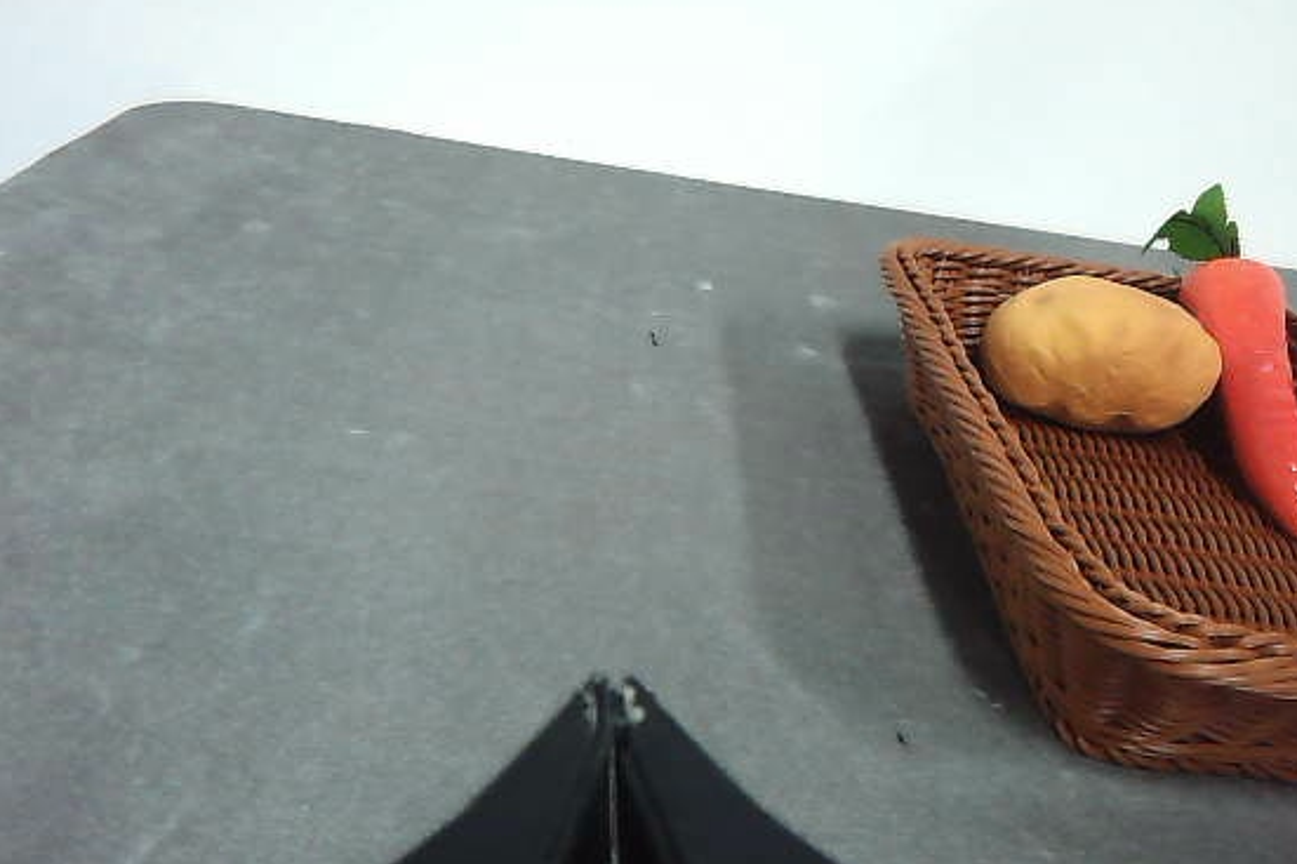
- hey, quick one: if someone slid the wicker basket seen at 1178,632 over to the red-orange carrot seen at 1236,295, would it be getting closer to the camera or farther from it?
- farther
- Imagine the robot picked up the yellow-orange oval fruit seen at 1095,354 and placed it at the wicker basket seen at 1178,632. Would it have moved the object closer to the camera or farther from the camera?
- closer
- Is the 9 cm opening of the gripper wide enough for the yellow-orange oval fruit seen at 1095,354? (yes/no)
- yes
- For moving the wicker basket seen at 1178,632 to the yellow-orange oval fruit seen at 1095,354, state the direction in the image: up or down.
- up
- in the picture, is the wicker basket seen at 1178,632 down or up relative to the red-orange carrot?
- down
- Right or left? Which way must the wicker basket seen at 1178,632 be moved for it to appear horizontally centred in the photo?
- left
